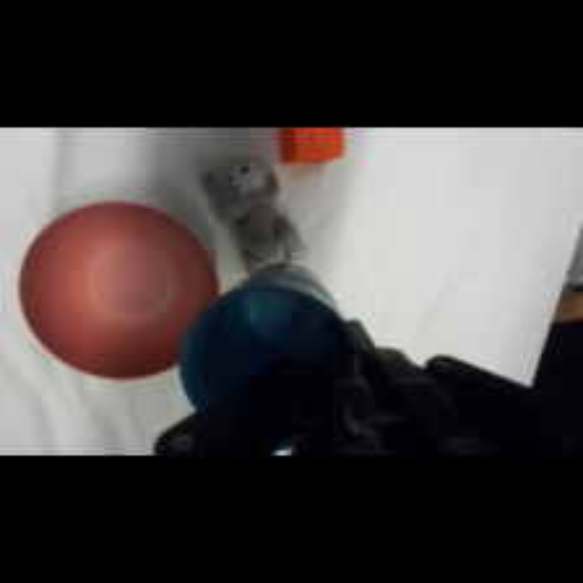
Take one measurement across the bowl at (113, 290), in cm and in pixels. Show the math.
Physical size ≈ 16.9 cm
Edges: (70, 362), (158, 214)
Size in the image = √((158 − 70)² + (362 − 214)²) = 172 px
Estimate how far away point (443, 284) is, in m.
0.488
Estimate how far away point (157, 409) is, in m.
0.393
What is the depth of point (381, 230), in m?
0.434
